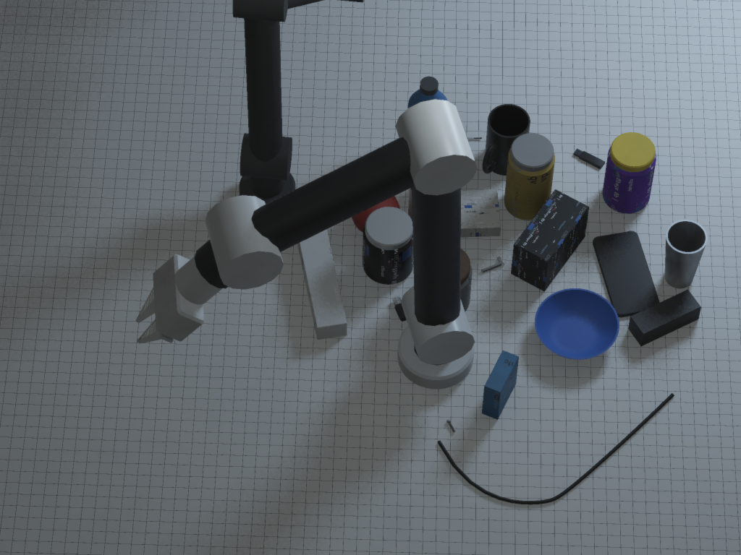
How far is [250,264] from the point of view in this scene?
3.721 meters

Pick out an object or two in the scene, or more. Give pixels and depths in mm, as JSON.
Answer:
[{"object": "cup", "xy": [683, 251], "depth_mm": 4166}]

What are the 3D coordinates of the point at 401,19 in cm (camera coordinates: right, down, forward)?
(5.3, -44.8, 457.1)

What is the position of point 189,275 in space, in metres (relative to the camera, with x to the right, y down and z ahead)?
(-0.261, -0.003, 3.791)

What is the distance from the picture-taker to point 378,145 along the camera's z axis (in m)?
4.419

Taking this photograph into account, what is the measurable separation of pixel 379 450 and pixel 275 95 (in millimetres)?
577

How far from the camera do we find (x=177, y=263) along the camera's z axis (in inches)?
151.30

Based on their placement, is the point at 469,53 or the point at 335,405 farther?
the point at 469,53

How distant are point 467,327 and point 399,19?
2.429 ft

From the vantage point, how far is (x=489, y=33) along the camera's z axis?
455.6 cm

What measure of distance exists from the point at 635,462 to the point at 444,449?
29.7 cm

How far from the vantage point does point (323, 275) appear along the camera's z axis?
13.871ft

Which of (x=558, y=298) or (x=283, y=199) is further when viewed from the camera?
(x=558, y=298)

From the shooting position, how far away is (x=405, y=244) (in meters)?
4.186

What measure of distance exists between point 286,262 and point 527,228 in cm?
39.8

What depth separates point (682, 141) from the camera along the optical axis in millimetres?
4431

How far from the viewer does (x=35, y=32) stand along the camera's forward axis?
454.7 centimetres

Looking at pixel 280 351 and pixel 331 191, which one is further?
pixel 280 351
